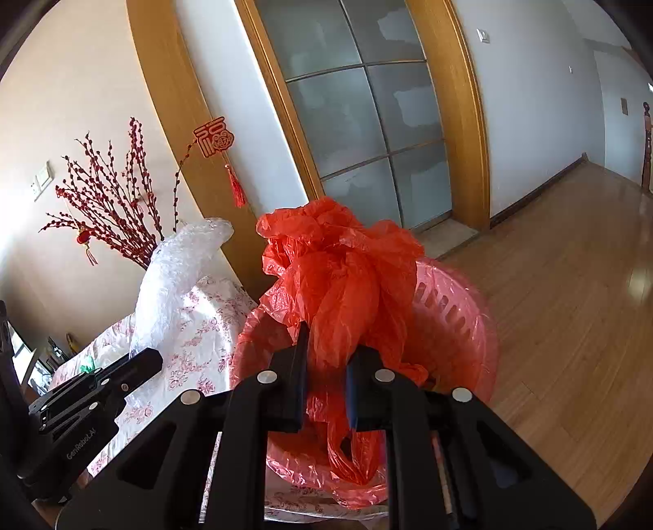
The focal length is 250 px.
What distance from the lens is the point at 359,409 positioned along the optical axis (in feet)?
0.213

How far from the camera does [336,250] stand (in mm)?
120

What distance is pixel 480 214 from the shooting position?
50.74 inches

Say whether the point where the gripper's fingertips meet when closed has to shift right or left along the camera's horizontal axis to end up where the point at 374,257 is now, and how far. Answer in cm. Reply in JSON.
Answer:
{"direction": "right", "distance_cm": 2.1}

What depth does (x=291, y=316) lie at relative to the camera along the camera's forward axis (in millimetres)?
117

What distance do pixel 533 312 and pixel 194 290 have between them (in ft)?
4.077

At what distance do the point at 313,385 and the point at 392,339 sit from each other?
0.133ft

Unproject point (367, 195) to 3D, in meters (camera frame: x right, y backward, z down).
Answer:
(0.224, -1.290, -0.369)

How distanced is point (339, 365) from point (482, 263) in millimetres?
1357

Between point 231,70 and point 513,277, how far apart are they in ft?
4.836

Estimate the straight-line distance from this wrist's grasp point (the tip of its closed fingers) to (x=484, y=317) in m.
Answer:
0.166

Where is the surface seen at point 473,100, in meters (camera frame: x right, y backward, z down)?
(0.737, -0.893, -0.820)

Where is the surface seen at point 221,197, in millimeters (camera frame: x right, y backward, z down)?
(-338, -747, -219)

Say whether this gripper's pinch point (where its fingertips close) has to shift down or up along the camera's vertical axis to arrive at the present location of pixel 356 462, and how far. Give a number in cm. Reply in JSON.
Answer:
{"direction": "down", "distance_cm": 5.0}

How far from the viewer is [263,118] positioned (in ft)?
2.267

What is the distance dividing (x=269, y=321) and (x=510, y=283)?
1.194 m

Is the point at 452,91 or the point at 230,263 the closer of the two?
the point at 230,263

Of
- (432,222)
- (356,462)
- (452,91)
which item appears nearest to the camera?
(356,462)

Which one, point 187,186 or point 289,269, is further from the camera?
point 187,186

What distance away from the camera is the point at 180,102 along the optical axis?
0.555 metres

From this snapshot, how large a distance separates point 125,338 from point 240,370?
33.4 centimetres

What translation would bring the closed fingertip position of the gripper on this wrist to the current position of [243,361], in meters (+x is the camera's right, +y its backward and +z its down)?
(-0.092, -0.125, 0.070)

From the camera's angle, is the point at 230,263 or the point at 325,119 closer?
the point at 230,263

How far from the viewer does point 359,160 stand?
1181 mm

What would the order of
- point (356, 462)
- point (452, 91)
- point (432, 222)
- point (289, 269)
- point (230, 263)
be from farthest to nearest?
point (432, 222), point (452, 91), point (230, 263), point (289, 269), point (356, 462)

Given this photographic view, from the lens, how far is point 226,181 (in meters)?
0.729

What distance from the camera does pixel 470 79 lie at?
82.7 centimetres
